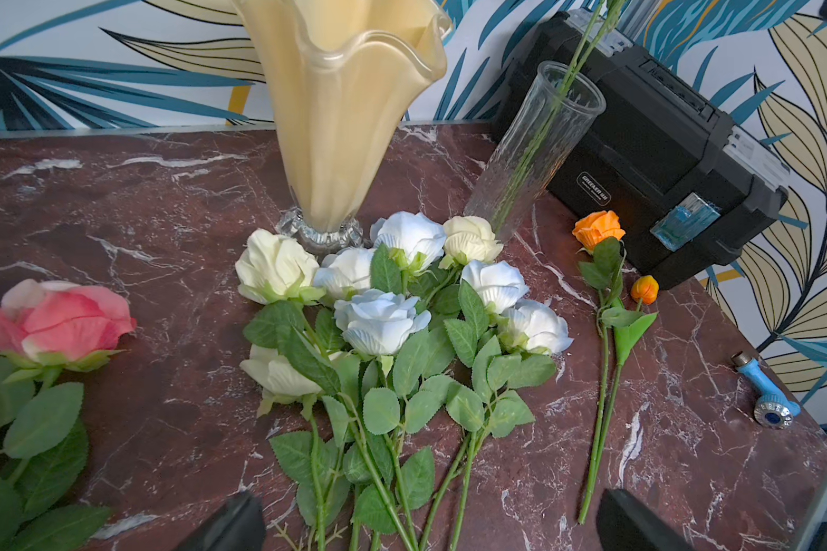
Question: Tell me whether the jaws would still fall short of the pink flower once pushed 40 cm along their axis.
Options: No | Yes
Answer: No

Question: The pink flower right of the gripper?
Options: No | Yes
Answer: No

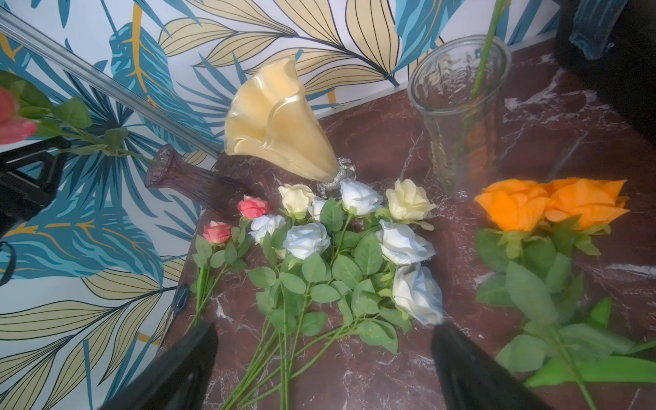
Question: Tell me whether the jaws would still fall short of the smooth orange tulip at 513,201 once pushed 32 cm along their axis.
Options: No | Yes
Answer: No

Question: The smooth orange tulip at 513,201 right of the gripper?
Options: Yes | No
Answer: Yes

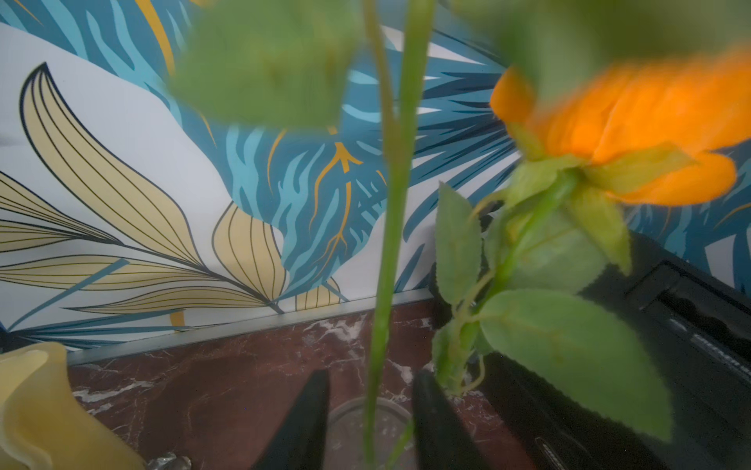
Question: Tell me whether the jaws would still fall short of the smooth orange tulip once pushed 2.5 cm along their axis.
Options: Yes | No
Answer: No

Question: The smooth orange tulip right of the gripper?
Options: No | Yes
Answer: Yes

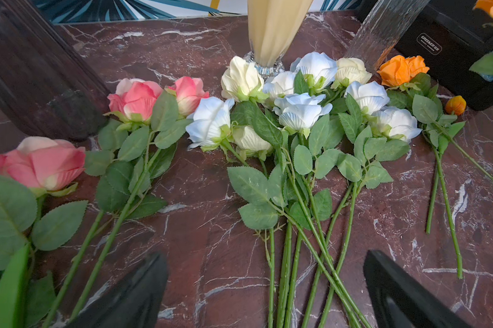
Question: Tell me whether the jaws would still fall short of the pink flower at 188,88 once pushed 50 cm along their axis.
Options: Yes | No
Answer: No

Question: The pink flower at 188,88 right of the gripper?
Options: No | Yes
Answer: No

